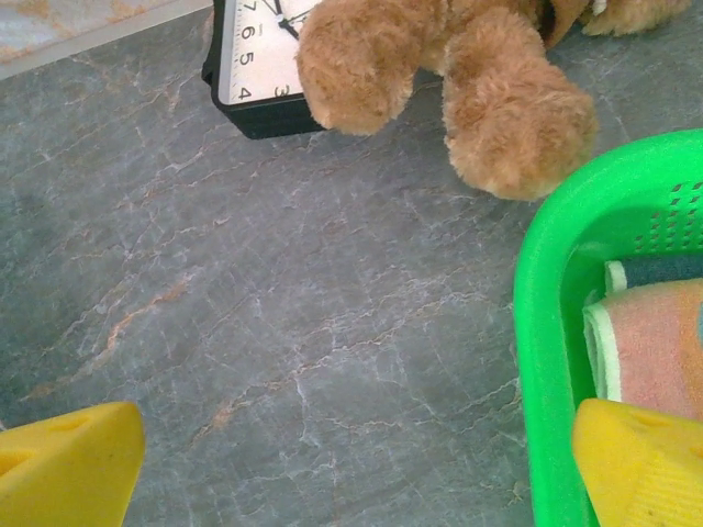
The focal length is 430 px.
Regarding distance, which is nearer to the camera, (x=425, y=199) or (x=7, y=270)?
(x=425, y=199)

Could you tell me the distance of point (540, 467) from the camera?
0.518 ft

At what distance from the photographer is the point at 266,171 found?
323 mm

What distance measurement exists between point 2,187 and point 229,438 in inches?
12.88

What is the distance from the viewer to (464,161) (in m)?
0.21

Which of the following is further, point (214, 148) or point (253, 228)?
point (214, 148)

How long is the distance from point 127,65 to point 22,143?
5.04 inches

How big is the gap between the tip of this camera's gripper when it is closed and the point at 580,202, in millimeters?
133

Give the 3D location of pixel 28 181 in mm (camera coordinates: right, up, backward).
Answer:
(-301, 72, -390)

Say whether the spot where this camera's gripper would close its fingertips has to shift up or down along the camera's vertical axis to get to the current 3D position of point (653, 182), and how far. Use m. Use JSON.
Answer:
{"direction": "up", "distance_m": 0.066}

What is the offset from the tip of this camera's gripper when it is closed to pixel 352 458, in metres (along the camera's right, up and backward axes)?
(-0.003, -0.089, -0.173)

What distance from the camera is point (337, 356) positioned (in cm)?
28.1

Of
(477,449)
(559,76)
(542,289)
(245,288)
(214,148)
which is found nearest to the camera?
(542,289)

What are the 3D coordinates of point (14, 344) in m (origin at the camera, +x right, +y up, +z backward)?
(-0.286, -0.071, -0.357)

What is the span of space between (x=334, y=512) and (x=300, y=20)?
0.33 metres

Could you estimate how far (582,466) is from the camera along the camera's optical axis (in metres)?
0.09

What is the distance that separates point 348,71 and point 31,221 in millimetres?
348

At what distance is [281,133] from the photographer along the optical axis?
1.057 ft

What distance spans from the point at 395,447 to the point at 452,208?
0.15 m

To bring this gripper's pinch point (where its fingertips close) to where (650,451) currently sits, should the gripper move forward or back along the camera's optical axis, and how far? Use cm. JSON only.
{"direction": "back", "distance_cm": 2.3}

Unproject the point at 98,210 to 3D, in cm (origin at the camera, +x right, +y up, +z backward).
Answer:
(-21.8, 4.2, -36.1)

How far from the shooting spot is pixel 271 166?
1.060 feet

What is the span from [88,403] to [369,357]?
0.737 feet

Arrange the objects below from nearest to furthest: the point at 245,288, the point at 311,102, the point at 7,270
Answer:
the point at 311,102 → the point at 245,288 → the point at 7,270

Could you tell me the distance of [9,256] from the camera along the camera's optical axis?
378 millimetres

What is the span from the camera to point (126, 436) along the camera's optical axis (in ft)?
0.29

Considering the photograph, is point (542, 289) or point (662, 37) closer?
point (542, 289)
